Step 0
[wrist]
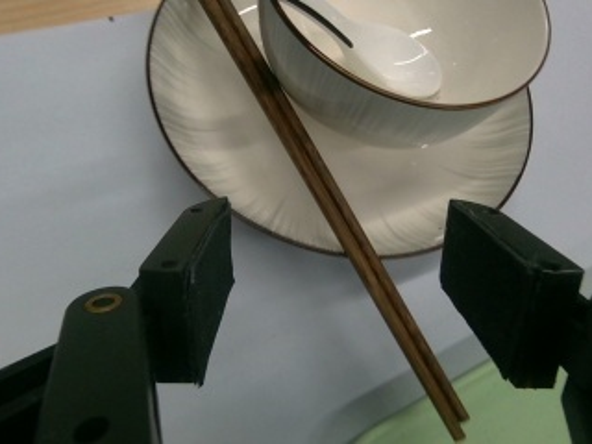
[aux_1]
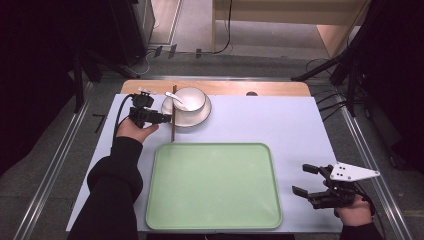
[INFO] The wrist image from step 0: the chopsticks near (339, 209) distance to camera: 15.1 cm
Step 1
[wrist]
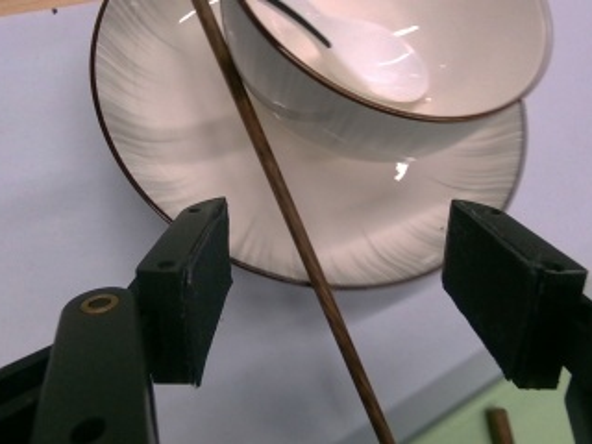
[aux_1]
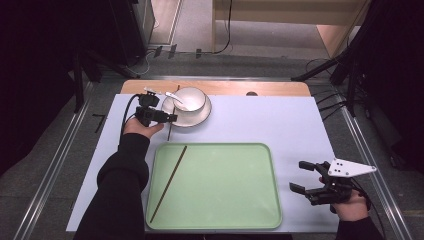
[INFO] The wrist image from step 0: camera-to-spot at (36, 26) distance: 20.4 cm
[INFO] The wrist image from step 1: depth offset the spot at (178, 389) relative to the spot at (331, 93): 3.7 cm
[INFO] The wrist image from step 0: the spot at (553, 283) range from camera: 7.1 cm
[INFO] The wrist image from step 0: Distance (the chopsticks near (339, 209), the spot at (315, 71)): 5.0 cm
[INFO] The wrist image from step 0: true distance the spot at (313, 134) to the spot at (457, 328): 11.6 cm
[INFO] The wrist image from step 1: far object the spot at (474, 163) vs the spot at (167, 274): the spot at (474, 163)
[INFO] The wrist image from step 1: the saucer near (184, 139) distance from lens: 16.8 cm
